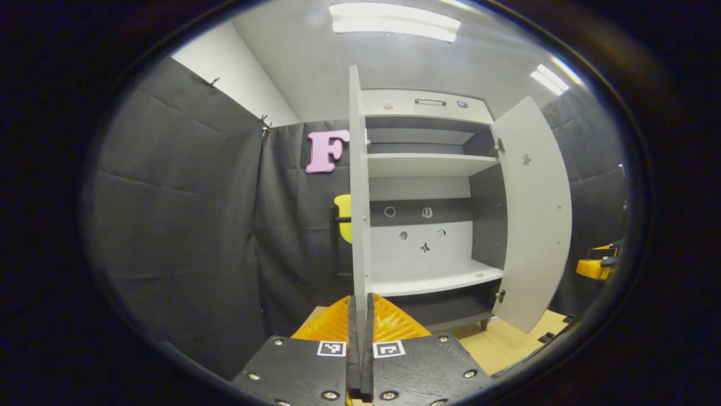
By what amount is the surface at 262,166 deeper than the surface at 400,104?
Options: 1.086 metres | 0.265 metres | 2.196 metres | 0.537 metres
0.537 metres

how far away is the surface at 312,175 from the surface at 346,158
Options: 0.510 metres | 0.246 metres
0.246 metres

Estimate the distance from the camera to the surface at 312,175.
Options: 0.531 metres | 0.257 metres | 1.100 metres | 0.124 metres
1.100 metres

